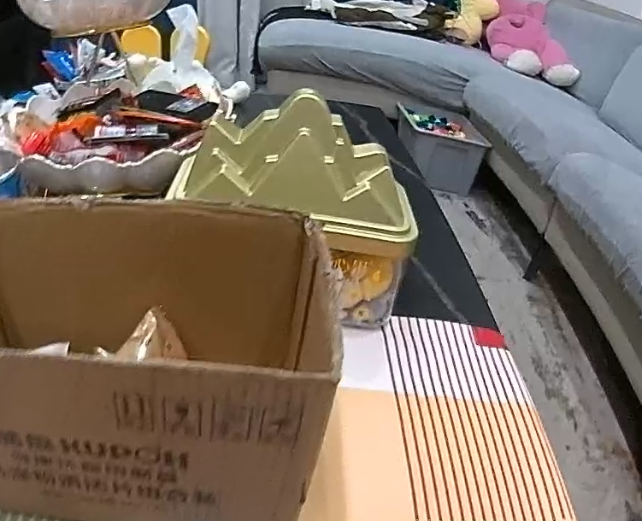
* **sensor-to-surface at (x=42, y=498) distance:** 10in.
* **Euclidean the surface at (x=181, y=475)–the surface at (x=42, y=498):** 4in.
* **range to the surface at (x=488, y=196):** 73in.
* **viewer distance to the surface at (x=607, y=150):** 52in.
* **closer to viewer the surface at (x=317, y=127) vs the surface at (x=326, y=260):** The surface at (x=326, y=260).
* **the surface at (x=120, y=8) camera range:** 21in.
* **the surface at (x=181, y=475) camera distance:** 9in.
* **dist the surface at (x=326, y=260) to the surface at (x=317, y=127):** 7in.
